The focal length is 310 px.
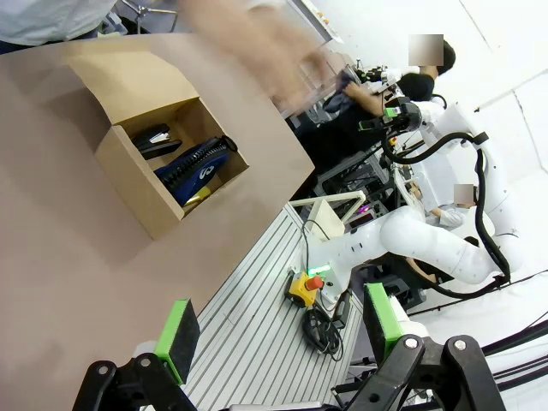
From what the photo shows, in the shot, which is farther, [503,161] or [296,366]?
[503,161]

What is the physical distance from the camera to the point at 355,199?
1558mm

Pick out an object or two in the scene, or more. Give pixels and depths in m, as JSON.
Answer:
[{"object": "black stapler", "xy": [153, 141], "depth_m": 0.540}, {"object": "box", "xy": [129, 184], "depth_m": 0.446}]

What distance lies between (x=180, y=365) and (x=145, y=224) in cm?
41.1

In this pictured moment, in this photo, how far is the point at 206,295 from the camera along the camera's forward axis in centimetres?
52.3

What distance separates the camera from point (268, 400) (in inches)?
26.36

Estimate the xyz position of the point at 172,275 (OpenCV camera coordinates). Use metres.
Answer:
(-0.171, 0.109, 0.487)

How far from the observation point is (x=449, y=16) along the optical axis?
2.88 metres

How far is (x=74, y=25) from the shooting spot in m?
0.48

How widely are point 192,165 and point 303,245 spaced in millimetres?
649

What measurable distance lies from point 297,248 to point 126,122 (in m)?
0.71

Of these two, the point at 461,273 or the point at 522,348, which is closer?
the point at 461,273

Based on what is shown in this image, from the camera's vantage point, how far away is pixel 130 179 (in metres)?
0.44

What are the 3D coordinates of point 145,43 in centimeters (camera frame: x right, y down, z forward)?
(-28.8, -36.8, 57.2)

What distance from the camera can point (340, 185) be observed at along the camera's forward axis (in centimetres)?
279.1

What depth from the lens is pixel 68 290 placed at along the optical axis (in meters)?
0.34

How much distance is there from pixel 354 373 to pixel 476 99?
3.91 metres
